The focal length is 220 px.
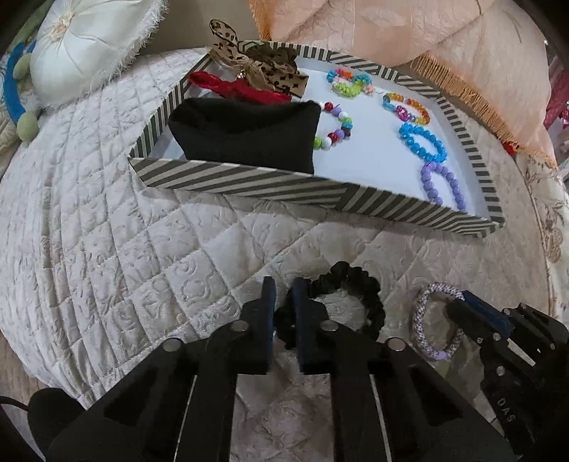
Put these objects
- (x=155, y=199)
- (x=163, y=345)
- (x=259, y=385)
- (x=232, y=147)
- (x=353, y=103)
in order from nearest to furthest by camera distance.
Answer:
(x=163, y=345), (x=259, y=385), (x=232, y=147), (x=155, y=199), (x=353, y=103)

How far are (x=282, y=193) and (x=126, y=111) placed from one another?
0.774 feet

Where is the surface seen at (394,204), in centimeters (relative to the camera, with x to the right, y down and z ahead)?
(7.6, -1.9, 13.2)

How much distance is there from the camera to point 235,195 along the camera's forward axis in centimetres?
14.9

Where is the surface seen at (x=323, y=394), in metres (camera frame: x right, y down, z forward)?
(0.025, 0.096, 0.103)

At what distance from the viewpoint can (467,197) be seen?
17.9 cm

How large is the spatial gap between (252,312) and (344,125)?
0.570 ft

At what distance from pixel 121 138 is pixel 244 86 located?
14.1 centimetres

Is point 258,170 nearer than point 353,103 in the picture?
Yes

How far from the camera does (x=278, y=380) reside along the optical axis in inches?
4.13

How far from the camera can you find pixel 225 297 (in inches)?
4.84

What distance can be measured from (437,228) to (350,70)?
232 mm

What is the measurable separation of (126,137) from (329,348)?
25.5 cm

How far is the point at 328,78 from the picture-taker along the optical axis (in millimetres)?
224

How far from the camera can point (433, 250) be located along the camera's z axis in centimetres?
15.1

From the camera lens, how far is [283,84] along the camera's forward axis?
0.601ft

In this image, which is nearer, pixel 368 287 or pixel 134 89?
pixel 368 287

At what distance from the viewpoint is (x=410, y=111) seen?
0.228 m

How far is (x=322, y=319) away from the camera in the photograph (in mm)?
87

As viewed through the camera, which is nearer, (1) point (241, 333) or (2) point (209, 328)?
(1) point (241, 333)

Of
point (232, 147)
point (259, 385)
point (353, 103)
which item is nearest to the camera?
point (259, 385)

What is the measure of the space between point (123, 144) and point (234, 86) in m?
0.127

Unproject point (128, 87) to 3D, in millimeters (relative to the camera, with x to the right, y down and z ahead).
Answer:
(-229, -218, 213)
